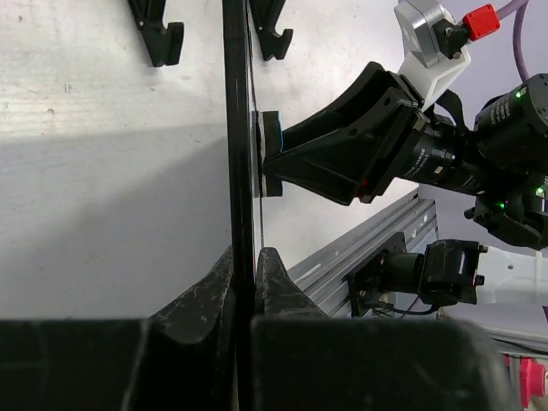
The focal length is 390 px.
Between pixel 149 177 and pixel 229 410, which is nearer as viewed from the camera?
pixel 229 410

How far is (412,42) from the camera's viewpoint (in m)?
0.289

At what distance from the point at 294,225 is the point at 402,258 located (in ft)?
0.749

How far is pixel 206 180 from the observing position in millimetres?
347

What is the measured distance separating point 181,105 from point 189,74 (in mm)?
30

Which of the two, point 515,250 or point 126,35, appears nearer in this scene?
point 126,35

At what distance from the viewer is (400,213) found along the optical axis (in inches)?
27.94

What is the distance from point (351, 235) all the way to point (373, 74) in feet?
0.944

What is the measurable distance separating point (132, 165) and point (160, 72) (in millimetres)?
80

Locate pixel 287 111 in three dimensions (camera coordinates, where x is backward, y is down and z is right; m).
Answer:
(-0.446, -0.106, 0.015)

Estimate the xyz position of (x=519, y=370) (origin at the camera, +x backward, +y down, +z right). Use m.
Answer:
(-1.353, 0.573, 0.853)

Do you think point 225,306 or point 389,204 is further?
point 389,204

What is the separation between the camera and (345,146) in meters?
0.307

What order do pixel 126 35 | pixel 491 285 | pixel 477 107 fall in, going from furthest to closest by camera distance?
pixel 477 107, pixel 491 285, pixel 126 35

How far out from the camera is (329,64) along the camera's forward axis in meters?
0.520

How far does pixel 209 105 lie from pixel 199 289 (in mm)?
279

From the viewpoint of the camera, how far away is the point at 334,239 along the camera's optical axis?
0.523m

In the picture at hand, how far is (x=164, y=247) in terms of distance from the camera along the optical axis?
31.1cm

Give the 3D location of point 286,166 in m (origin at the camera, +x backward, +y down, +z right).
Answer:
(-0.322, -0.032, 0.010)

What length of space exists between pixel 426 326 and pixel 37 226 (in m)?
0.258

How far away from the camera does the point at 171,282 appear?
0.315 metres

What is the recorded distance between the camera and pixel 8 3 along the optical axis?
0.228 m

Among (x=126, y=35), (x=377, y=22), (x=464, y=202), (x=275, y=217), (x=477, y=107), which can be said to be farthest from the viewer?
(x=464, y=202)
